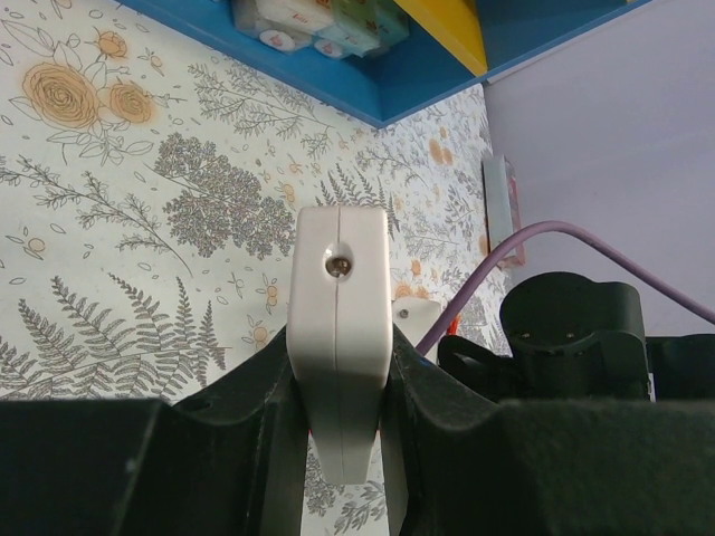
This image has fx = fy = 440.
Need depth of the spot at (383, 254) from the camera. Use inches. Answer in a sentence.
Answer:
Looking through the camera, the spot at (383, 254) is about 3.5 inches away.
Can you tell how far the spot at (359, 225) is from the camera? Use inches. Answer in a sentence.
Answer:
The estimated depth of the spot at (359, 225) from the camera is 3.7 inches.
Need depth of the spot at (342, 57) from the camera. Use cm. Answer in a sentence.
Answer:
The spot at (342, 57) is at a depth of 45.2 centimetres.
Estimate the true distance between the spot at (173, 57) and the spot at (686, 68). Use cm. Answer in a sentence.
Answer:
The estimated distance from the spot at (686, 68) to the spot at (173, 57) is 79.8 centimetres.
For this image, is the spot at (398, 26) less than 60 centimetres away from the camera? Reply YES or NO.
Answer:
YES
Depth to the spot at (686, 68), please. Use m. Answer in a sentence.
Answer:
The spot at (686, 68) is at a depth of 0.704 metres.
